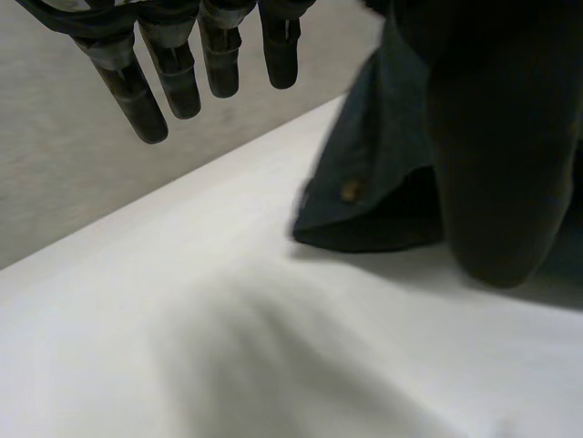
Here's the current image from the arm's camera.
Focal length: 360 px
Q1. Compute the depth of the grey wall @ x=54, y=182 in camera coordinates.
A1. 60.2cm.

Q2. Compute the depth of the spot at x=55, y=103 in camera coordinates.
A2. 56.6cm.

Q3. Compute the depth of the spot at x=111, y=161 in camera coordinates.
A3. 63.9cm.

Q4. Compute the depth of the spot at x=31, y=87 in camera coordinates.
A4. 54.5cm.

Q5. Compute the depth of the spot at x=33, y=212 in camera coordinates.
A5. 60.5cm.

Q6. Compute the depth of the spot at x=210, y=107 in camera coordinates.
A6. 72.4cm.

